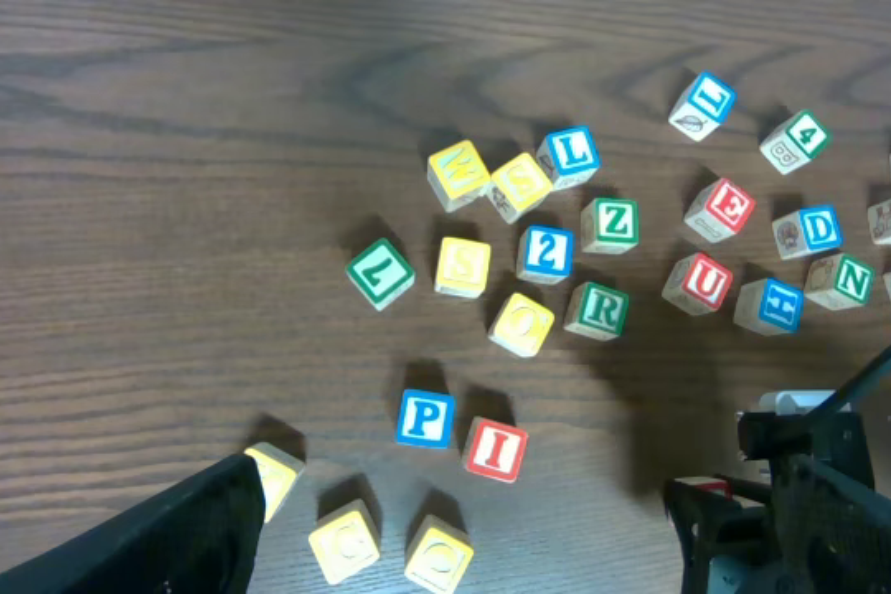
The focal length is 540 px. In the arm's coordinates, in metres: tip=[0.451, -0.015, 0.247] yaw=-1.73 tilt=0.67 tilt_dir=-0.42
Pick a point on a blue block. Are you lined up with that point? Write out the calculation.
Blue block: at (428, 406)
Where the gripper would land, going straight down: (431, 427)
Offset right in the picture ≈ -0.003 m
Offset up in the picture ≈ 0.011 m
Picture right, in the arm's axes = (cos(yaw), sin(yaw)) = (cos(-1.73), sin(-1.73)) = (-0.159, -0.987)
Picture up, in the arm's axes = (-sin(yaw), cos(yaw)) = (0.987, -0.159)
Move = offset right × picture right + offset up × picture up = -0.003 × (-0.159, -0.987) + 0.011 × (0.987, -0.159) = (0.011, 0.001) m
Target = tip + move = (0.451, -0.015) + (0.011, 0.001) = (0.462, -0.014) m
Distance to move = √(0.011² + 0.001²) = 0.011 m
Lined up (within 0.02 m)? 0.011 < 0.02, so yes
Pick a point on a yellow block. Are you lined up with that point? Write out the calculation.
Yellow block: at (342, 542)
Where the gripper would land, going straight down: (431, 427)
Offset right in the picture ≈ -0.046 m
Offset up in the picture ≈ -0.062 m
Picture right, in the arm's axes = (cos(yaw), sin(yaw)) = (cos(-1.73), sin(-1.73)) = (-0.159, -0.987)
Picture up, in the arm's axes = (-sin(yaw), cos(yaw)) = (0.987, -0.159)
Move = offset right × picture right + offset up × picture up = -0.046 × (-0.159, -0.987) + (-0.062) × (0.987, -0.159) = (-0.054, 0.055) m
Target = tip + move = (0.451, -0.015) + (-0.054, 0.055) = (0.397, 0.040) m
Distance to move = √((-0.054)² + 0.055²) = 0.077 m
Lined up (within 0.02 m)? 0.077 ≥ 0.02, so no
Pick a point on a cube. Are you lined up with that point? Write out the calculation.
Cube: at (380, 271)
Where the gripper would land, going straight down: (431, 427)
Offset right in the picture ≈ -0.034 m
Offset up in the picture ≈ 0.089 m
Picture right, in the arm's axes = (cos(yaw), sin(yaw)) = (cos(-1.73), sin(-1.73)) = (-0.159, -0.987)
Picture up, in the arm's axes = (-sin(yaw), cos(yaw)) = (0.987, -0.159)
Move = offset right × picture right + offset up × picture up = -0.034 × (-0.159, -0.987) + 0.089 × (0.987, -0.159) = (0.093, 0.019) m
Target = tip + move = (0.451, -0.015) + (0.093, 0.019) = (0.544, 0.004) m
Distance to move = √(0.093² + 0.019²) = 0.095 m
Lined up (within 0.02 m)? 0.095 ≥ 0.02, so no
